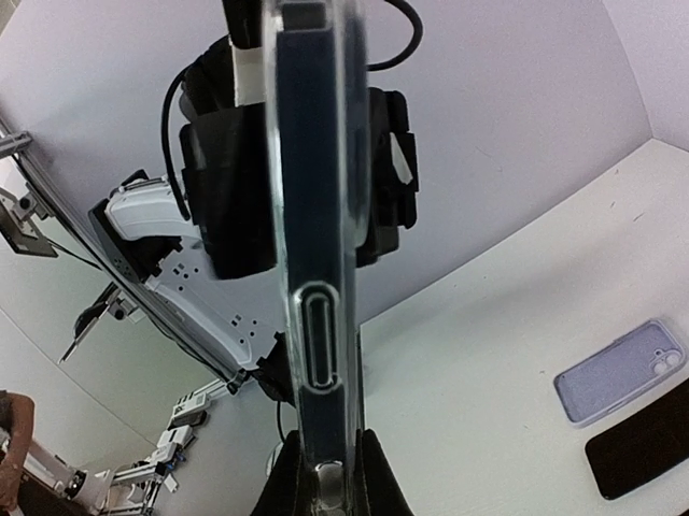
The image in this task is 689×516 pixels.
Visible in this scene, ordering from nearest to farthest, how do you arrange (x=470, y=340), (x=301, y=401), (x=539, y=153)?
1. (x=301, y=401)
2. (x=470, y=340)
3. (x=539, y=153)

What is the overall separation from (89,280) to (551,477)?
4.542 ft

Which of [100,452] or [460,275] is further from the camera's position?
[100,452]

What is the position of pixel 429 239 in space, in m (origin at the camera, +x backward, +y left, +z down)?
(-0.642, -0.163, -0.035)

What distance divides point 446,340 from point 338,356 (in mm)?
517

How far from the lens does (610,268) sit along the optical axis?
16.24 inches

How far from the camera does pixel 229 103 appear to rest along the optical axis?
0.675 feet

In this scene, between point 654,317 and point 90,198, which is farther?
point 90,198

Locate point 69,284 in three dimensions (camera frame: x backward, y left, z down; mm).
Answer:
(-1129, 992, 95)

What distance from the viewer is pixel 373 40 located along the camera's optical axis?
0.491 metres

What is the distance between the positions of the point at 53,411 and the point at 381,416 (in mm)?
1998

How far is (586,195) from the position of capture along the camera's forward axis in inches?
21.61

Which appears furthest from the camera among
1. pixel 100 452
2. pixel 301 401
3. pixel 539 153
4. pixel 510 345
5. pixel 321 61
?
pixel 100 452

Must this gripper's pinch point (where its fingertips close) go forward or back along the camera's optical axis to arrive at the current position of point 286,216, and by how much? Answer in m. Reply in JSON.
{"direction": "back", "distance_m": 0.045}

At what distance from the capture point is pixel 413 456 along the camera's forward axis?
411 millimetres

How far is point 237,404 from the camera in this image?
0.747 meters

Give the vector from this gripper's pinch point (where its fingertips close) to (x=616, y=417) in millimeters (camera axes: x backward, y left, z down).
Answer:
(-183, -283, 109)

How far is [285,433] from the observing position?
1.901ft

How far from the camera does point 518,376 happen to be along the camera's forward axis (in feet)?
1.322

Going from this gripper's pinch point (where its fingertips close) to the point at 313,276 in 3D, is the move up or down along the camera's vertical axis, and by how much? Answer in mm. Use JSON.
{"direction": "up", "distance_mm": 50}

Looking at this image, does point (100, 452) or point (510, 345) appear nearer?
point (510, 345)

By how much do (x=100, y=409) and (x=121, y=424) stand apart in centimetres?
12.8

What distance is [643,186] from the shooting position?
0.459m

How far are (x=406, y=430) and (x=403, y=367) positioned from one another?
119mm

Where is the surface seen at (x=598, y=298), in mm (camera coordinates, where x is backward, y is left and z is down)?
(-398, -340, 51)

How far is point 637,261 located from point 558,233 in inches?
6.41

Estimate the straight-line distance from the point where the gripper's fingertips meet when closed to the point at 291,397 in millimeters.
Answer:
457
